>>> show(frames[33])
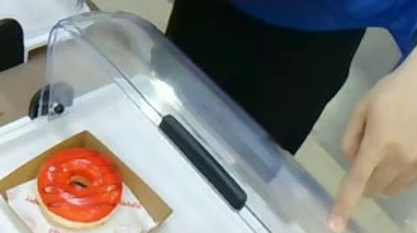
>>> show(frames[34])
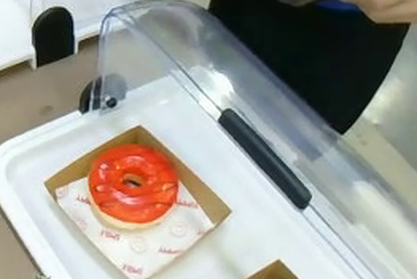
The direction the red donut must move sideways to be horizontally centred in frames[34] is right.
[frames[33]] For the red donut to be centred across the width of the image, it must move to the right.
